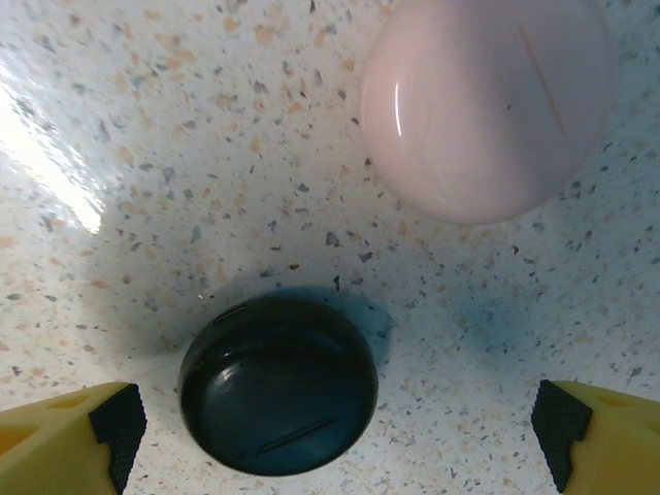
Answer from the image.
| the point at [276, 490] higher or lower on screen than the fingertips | Lower. |
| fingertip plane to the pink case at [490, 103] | 0.010 m. |
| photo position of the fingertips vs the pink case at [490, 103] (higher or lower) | Lower. |
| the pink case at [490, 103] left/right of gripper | Right. |
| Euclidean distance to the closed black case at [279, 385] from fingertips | 0.014 m. |
